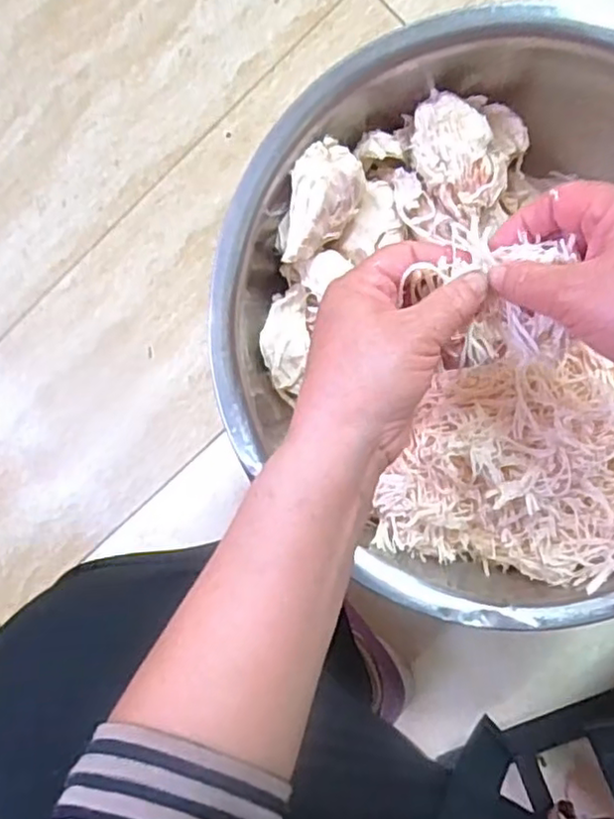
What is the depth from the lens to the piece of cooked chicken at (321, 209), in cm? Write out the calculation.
Edge pixels: (329, 136), (303, 262)
Actual size across the view: about 7.6 cm
Size in pixels = sqrt((329 - 303)^2 + (262 - 136)^2) = 129 px
Focal length: about 660 px
Depth = focal length * actual size / size in pixels = 660 * 7.6 / 129 = 38.9 cm
